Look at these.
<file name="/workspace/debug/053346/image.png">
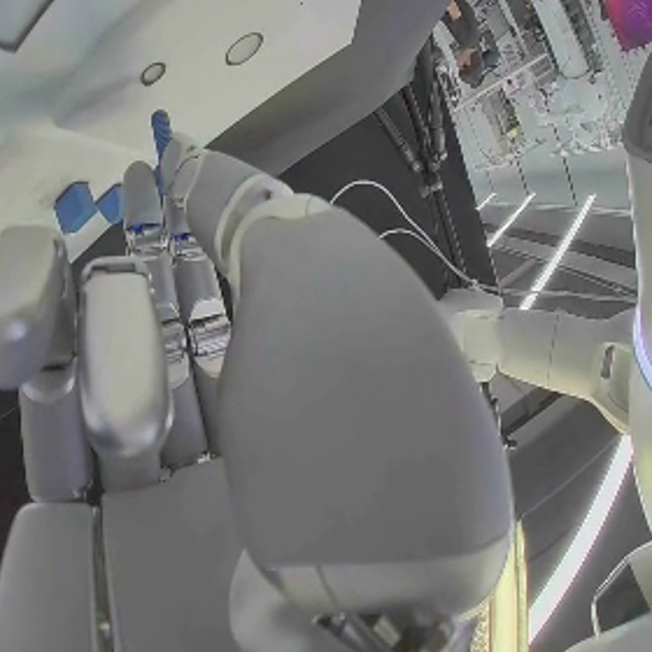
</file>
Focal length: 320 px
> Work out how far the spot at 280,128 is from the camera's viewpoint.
about 329mm
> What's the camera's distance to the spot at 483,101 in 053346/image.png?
about 2980mm
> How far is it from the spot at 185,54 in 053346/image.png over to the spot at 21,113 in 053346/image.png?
about 72mm
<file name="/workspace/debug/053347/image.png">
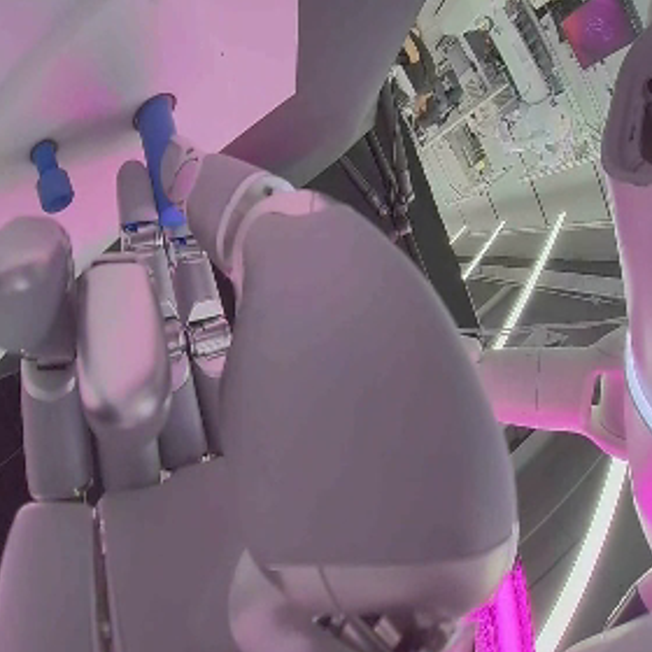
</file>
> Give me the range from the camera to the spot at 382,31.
about 210mm
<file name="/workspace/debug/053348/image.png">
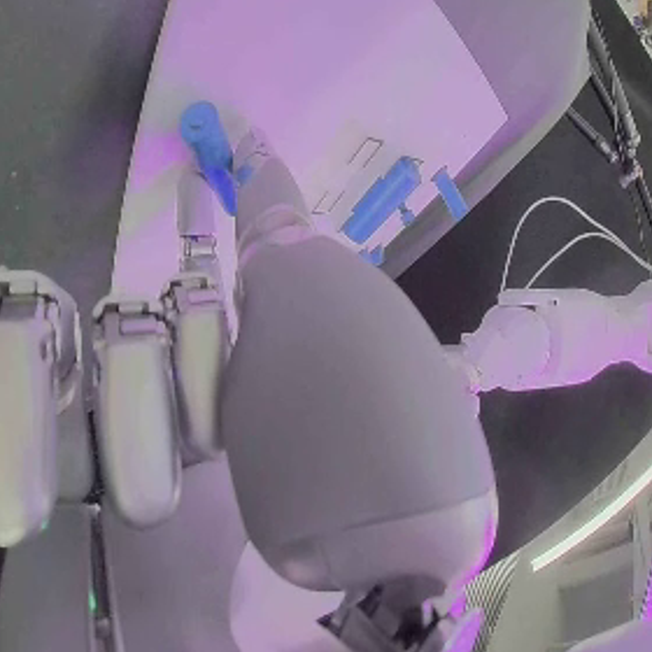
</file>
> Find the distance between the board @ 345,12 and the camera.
about 94mm
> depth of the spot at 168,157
about 102mm
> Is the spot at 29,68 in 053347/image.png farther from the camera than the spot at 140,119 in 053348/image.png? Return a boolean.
false
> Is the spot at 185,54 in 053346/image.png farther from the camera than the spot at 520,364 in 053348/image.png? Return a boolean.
false
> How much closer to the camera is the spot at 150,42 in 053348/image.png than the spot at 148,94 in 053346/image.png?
44mm
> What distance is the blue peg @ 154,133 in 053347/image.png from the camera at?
about 102mm
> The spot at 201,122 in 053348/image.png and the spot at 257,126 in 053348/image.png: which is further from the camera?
the spot at 257,126 in 053348/image.png
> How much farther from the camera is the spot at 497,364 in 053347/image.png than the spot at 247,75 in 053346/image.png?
267mm
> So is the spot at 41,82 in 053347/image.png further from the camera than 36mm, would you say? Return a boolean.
true
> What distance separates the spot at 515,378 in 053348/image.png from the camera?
about 384mm
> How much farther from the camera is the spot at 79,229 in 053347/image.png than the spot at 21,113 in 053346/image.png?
80mm
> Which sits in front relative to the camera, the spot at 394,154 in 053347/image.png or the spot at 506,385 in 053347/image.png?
the spot at 506,385 in 053347/image.png
